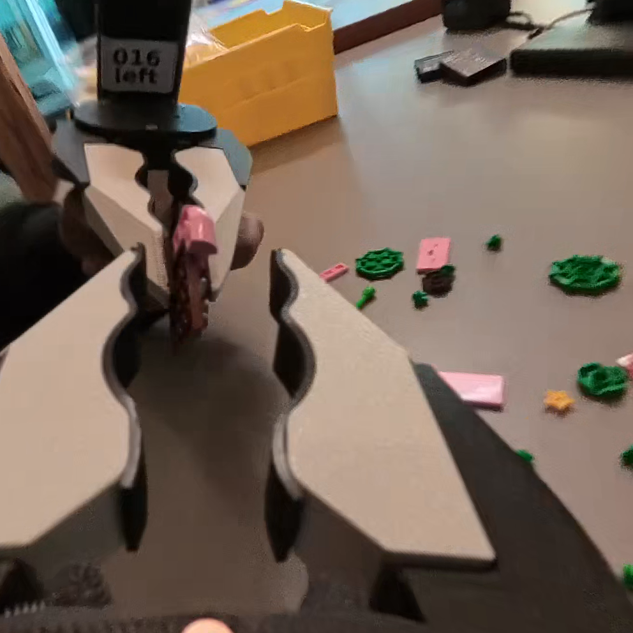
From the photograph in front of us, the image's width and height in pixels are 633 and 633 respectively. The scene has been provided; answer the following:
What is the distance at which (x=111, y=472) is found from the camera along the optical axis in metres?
0.068

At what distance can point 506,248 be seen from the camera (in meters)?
0.320

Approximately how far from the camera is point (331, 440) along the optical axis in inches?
3.15

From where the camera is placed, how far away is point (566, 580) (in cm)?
6.8

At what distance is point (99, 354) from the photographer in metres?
0.088

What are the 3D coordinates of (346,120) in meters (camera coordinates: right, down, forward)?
(0.027, -0.206, 0.549)

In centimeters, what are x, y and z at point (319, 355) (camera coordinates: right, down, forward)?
(0.0, 0.7, 9.7)

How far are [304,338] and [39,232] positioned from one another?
303 mm

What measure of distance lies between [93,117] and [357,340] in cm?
19.8

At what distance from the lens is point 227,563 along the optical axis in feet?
0.655

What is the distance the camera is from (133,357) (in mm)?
102

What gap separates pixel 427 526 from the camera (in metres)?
0.071

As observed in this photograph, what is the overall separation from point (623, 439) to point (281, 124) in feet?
1.454

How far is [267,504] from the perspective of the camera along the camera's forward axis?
8.19 inches

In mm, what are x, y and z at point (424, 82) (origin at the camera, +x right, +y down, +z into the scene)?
(108, -251, 575)
